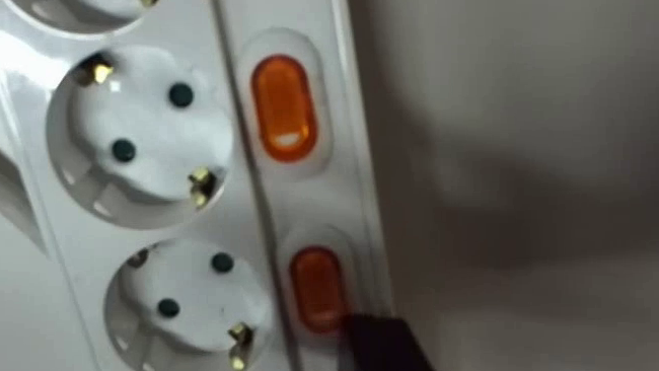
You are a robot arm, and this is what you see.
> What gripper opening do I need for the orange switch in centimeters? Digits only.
1.2
